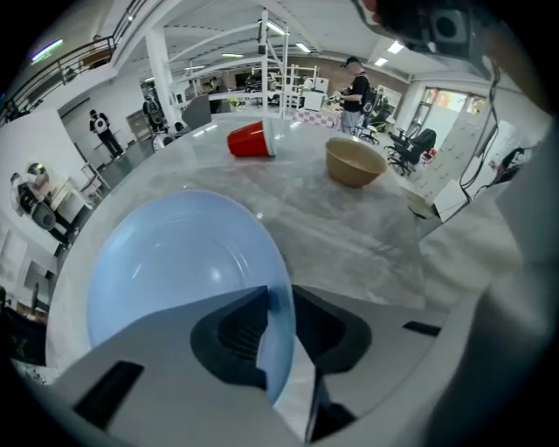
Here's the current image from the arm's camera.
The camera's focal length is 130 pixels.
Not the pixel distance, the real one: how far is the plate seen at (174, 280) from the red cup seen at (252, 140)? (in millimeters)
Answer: About 245 millimetres apart.
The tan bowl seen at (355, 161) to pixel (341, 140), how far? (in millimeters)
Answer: Around 48 millimetres, point to point.
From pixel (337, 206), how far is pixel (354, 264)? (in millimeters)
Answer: roughly 87 millimetres
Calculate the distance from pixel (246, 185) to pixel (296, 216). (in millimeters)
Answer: Roughly 95 millimetres.
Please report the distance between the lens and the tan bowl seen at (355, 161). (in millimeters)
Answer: It's roughly 227 millimetres from the lens.
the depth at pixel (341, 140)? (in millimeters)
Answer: I'd say 215 millimetres.
